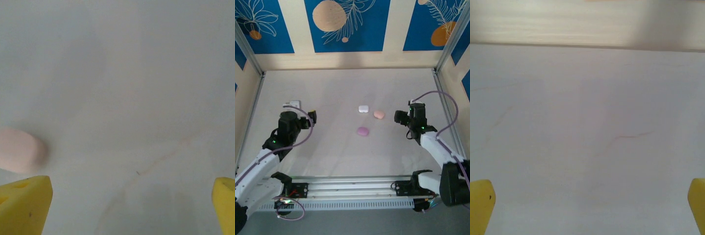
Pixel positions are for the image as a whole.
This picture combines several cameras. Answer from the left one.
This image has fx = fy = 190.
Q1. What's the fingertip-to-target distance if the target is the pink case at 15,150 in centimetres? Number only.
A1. 15.0

